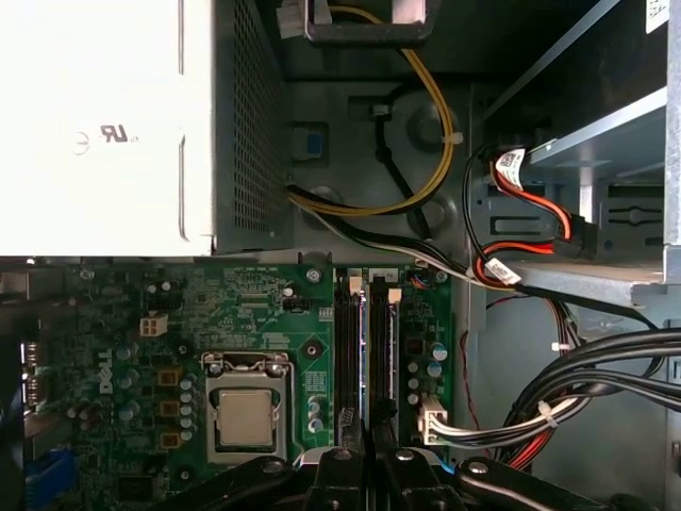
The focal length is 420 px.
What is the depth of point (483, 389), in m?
0.258
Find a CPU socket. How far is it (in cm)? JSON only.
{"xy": [247, 382], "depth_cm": 23.9}
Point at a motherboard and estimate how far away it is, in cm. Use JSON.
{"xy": [183, 372], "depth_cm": 24.4}
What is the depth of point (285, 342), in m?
0.244
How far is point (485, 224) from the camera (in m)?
0.245
